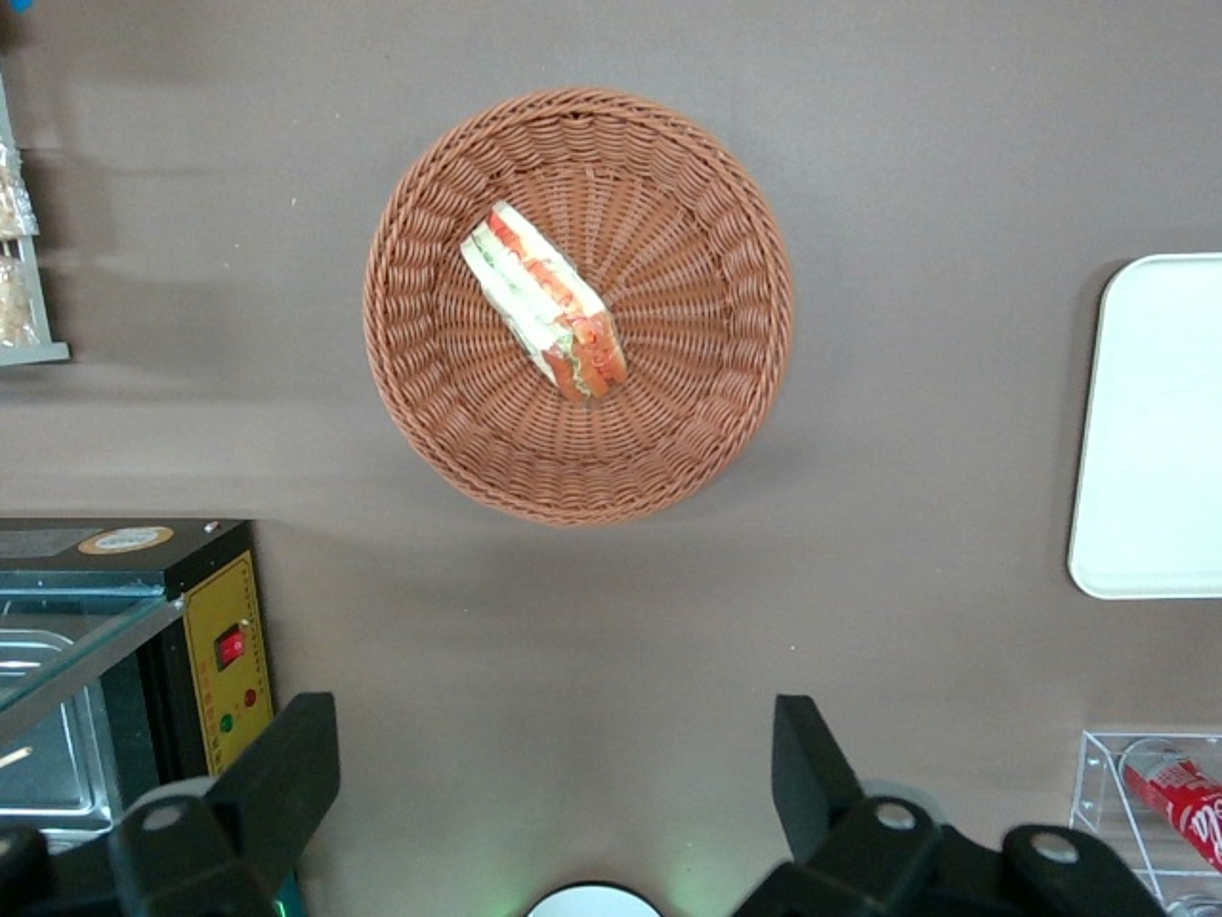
<question>Planning a pinch grasp: is the basket located at column 707, row 411 narrower than the 10 centimetres finger gap?</question>
<answer>no</answer>
<question>Tell me the distance between the camera and the sandwich located at column 545, row 302. Report lengths in centimetres. No need to be exact. Reply in plain English.</question>
<answer>From the lens, the sandwich located at column 545, row 302 is about 45 centimetres away.</answer>
